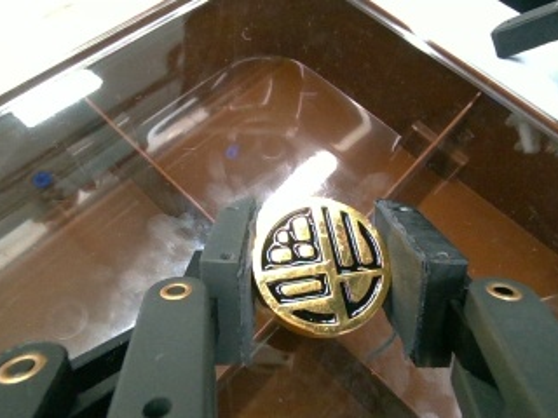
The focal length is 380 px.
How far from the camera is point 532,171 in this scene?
17.2 centimetres

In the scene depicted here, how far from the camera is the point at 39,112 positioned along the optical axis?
153 millimetres

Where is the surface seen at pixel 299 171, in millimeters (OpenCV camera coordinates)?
(11, -20, 203)

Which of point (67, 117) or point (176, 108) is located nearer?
point (67, 117)

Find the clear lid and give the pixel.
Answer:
(175, 157)

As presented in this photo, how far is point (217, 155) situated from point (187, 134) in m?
0.021

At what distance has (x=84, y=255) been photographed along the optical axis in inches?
6.91

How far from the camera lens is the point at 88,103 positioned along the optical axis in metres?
0.169

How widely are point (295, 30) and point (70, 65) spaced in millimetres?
122

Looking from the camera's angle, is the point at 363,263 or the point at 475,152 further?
the point at 475,152

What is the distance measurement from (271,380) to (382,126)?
0.148m

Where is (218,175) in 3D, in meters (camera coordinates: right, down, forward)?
(-0.031, -0.018, 0.198)

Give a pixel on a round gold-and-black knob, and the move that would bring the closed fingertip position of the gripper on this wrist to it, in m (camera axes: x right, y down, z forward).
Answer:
(319,265), offset (-0.002, 0.004, -0.035)

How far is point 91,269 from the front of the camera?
0.568ft

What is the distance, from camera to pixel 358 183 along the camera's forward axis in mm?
202

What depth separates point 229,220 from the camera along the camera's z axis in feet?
0.288

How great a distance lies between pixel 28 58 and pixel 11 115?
0.446 feet

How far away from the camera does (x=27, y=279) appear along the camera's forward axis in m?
0.169

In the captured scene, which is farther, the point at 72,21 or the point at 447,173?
the point at 72,21
